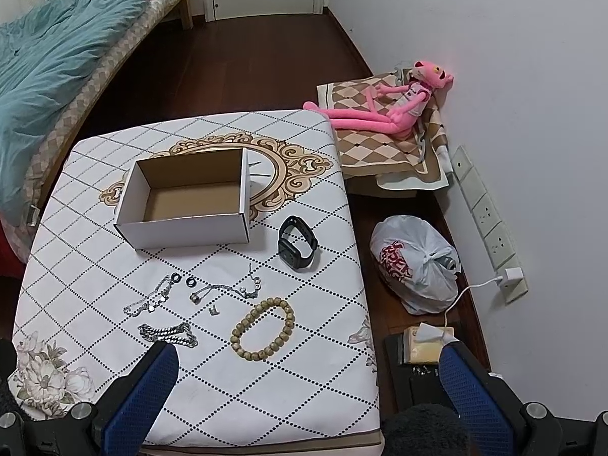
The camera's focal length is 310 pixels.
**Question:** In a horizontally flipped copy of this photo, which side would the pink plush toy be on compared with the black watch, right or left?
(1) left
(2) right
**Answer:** 1

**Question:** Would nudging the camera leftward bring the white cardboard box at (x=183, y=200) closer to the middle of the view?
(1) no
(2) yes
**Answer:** 2

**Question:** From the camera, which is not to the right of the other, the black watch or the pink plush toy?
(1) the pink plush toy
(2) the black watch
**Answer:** 2

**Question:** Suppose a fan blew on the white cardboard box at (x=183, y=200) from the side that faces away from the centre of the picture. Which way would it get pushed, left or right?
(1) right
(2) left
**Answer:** 1

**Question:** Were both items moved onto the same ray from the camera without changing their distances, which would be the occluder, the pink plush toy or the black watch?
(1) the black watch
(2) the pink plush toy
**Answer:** 1

